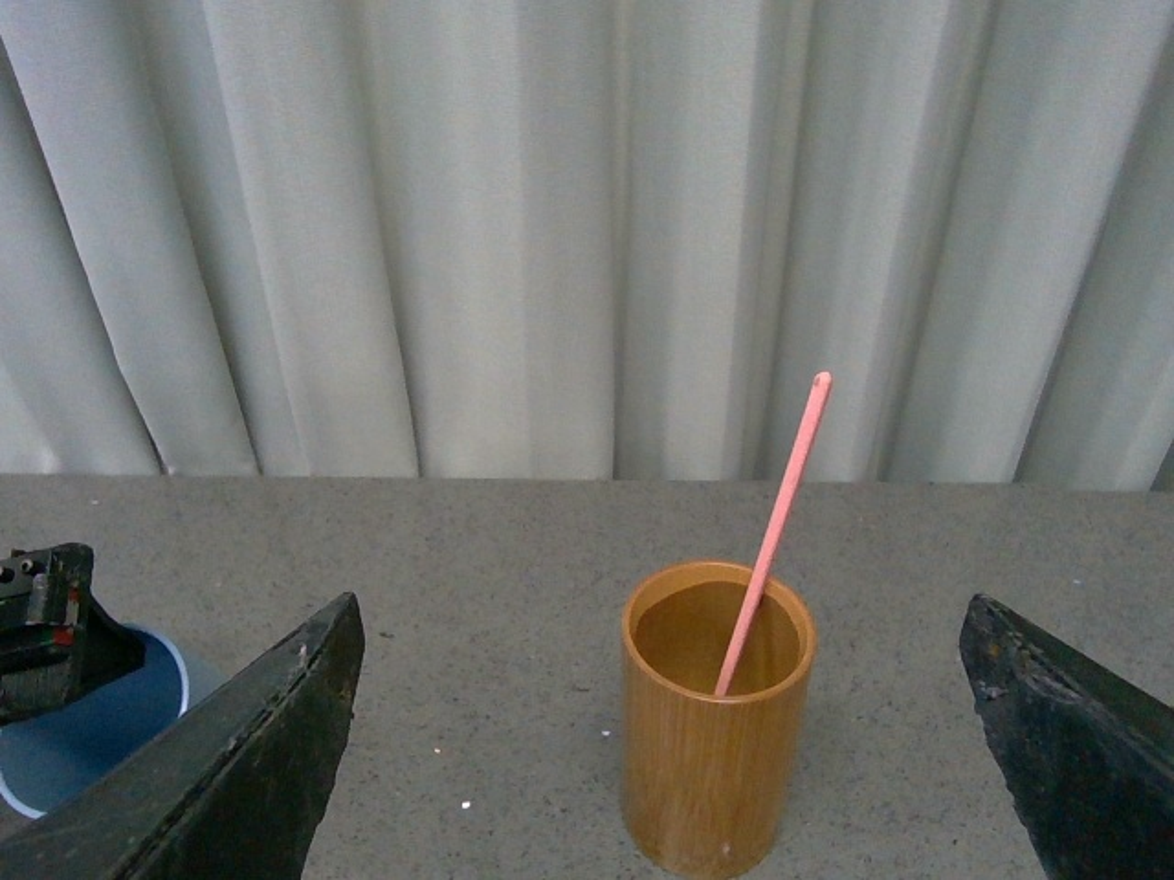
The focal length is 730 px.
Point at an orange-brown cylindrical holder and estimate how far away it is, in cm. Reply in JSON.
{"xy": [707, 759], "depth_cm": 29.0}
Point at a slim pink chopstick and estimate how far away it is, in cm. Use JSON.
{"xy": [820, 385], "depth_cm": 27.6}
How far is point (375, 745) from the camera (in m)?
0.405
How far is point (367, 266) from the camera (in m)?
0.541
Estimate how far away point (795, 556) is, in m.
0.548
